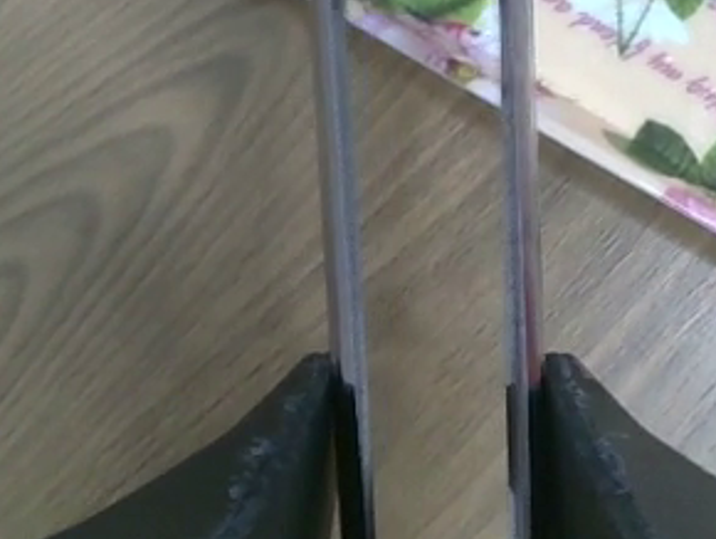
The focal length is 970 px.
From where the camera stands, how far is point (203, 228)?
19.8cm

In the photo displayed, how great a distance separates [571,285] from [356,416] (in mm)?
68

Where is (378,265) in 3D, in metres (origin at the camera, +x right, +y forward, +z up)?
(0.005, 0.196, 0.001)

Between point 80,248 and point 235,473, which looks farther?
point 80,248

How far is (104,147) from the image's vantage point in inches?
7.90

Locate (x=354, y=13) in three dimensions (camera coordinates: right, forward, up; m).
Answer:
(0.000, 0.189, 0.050)

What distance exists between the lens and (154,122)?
200mm

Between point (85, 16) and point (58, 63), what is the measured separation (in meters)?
0.011

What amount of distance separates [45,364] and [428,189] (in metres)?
0.084

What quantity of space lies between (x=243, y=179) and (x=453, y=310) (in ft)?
0.164

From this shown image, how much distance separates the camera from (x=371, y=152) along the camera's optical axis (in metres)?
0.197

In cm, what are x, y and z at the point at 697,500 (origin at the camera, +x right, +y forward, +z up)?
(3.1, 8.6, -2.1)

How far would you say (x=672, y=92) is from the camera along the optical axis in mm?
191

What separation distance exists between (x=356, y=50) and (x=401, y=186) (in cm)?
2.9

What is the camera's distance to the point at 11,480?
19.9cm

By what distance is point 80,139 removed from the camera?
7.92 inches

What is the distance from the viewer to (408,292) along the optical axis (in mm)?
195

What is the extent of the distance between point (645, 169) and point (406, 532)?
8.6 cm

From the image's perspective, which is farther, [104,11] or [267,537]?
[104,11]

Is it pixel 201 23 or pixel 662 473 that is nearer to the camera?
pixel 662 473

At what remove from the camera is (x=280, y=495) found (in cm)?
9.7
